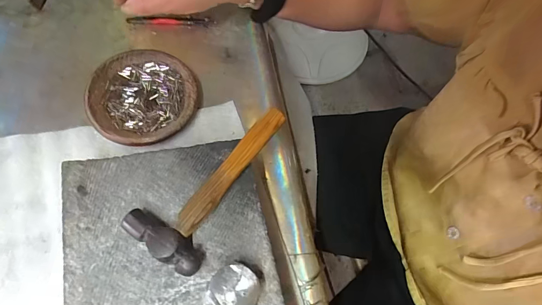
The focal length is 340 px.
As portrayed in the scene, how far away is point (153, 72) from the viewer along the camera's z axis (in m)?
0.373

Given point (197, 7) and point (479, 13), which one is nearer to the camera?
point (479, 13)

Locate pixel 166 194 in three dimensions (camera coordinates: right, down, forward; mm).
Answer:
(-85, 34, 273)

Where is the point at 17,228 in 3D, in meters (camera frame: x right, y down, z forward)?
(-0.231, 0.069, 0.307)

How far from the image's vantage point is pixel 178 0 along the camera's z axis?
0.346m

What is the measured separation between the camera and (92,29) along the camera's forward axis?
40.7cm

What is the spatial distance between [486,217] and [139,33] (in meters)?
0.419

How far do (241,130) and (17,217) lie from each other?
225mm

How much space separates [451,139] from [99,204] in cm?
30.9

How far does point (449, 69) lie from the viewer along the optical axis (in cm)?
97.6

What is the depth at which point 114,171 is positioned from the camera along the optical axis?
0.907ft

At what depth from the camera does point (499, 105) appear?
0.266m

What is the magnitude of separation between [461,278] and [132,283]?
0.282 m

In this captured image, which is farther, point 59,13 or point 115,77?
point 59,13

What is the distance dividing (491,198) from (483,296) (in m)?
0.083

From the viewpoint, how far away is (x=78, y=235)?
0.255m

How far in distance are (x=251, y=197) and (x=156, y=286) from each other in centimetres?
9.7

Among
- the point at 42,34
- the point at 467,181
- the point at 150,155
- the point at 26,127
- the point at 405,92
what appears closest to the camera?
the point at 150,155

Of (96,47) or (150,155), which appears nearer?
(150,155)

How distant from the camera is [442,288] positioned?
31.5 centimetres

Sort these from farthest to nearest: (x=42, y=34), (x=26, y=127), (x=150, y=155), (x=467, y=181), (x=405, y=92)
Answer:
1. (x=405, y=92)
2. (x=42, y=34)
3. (x=26, y=127)
4. (x=467, y=181)
5. (x=150, y=155)

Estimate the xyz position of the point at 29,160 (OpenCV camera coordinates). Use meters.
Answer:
(-0.239, 0.008, 0.333)

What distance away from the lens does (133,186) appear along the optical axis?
10.72 inches
